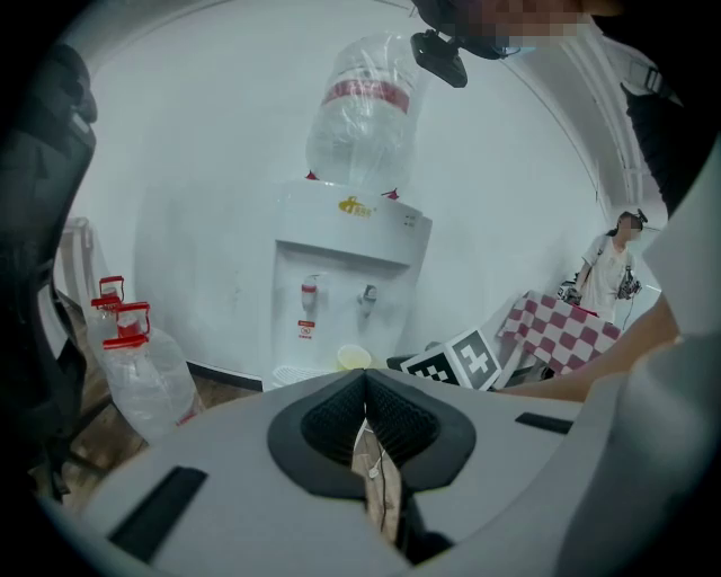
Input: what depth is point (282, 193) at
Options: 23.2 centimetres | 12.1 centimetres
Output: 23.2 centimetres
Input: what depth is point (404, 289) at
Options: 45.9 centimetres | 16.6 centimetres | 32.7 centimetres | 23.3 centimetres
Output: 32.7 centimetres
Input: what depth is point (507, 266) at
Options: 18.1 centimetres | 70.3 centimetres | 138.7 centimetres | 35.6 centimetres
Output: 70.3 centimetres
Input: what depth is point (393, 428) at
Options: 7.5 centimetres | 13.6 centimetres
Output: 7.5 centimetres
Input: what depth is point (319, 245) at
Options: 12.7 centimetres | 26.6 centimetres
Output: 26.6 centimetres
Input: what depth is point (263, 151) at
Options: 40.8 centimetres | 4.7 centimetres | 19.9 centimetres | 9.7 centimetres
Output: 40.8 centimetres
